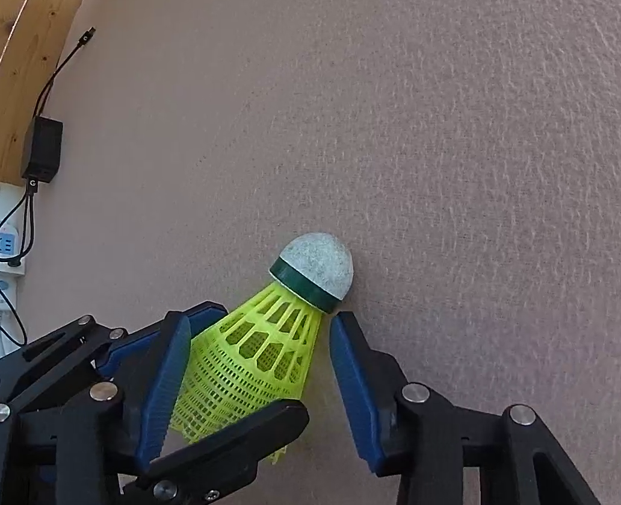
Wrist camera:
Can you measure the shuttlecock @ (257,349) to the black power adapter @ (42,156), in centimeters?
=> 35.2 cm
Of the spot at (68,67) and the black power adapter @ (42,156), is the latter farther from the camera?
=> No
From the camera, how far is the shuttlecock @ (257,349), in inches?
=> 4.4 in
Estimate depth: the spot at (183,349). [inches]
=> 4.3 in
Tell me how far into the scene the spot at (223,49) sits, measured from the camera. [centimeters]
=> 18.5 cm
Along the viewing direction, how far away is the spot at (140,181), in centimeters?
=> 21.9 cm
